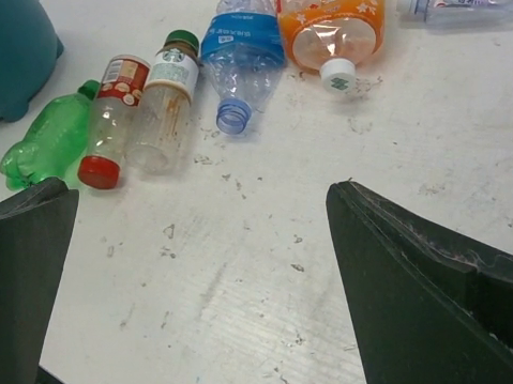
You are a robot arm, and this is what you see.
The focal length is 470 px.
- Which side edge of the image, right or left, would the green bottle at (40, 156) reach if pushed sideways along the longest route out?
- Right
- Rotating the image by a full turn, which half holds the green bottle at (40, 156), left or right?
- Left
